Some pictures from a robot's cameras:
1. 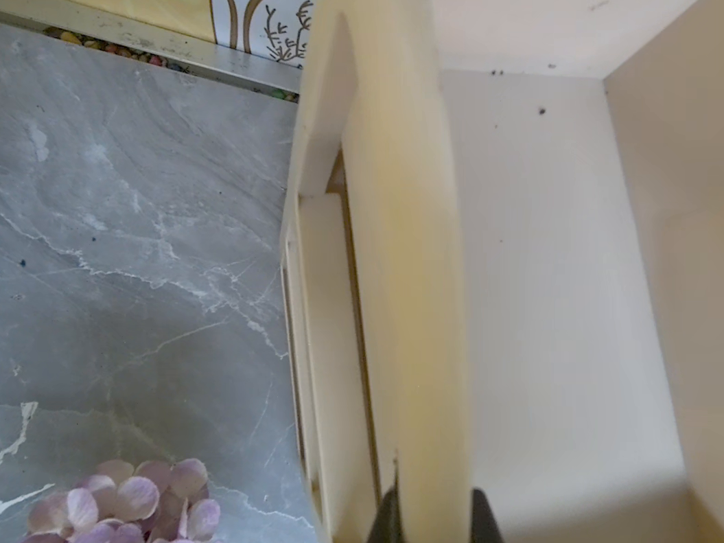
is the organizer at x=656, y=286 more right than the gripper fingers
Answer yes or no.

yes

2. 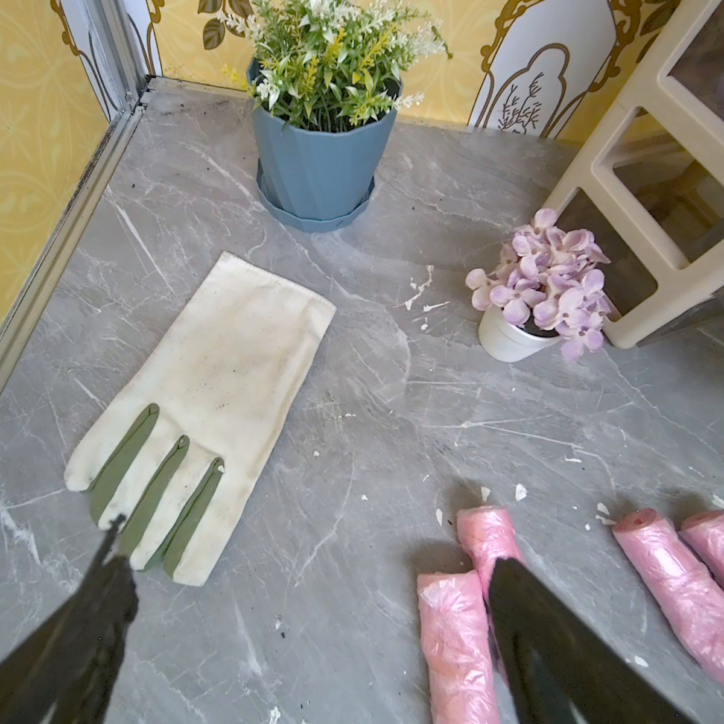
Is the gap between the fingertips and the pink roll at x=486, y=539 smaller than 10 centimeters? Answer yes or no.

no

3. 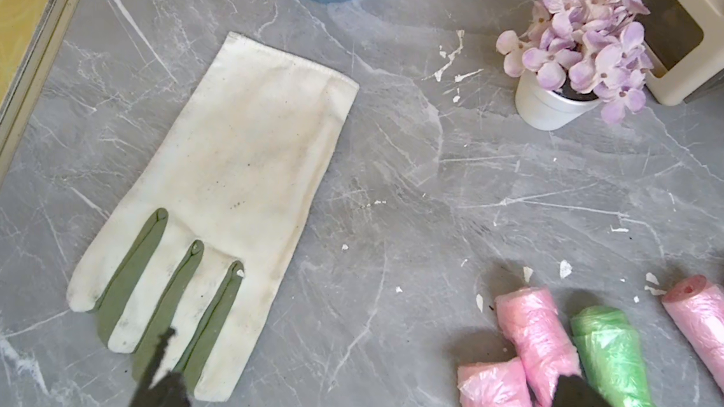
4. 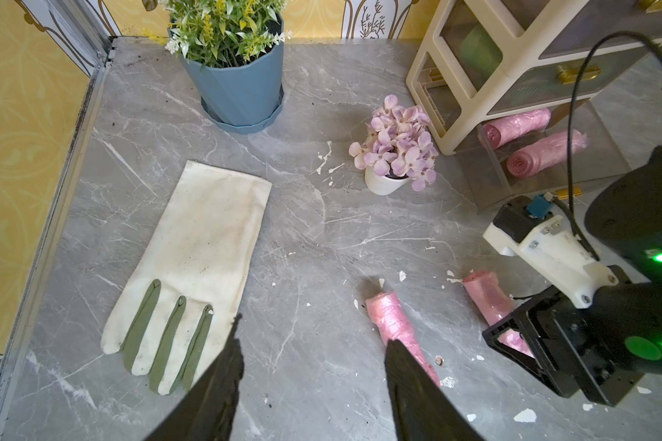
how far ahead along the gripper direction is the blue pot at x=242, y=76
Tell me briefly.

Close to 25.6 centimeters.

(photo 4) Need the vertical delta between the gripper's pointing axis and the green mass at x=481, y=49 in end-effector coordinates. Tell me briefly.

Just 12.0 centimeters up.

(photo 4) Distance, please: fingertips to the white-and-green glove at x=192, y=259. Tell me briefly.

Approximately 26.2 centimeters.

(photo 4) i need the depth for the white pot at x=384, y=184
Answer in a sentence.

The white pot at x=384, y=184 sits about 32.8 centimeters away.

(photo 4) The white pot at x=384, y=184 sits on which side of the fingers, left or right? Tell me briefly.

Right.

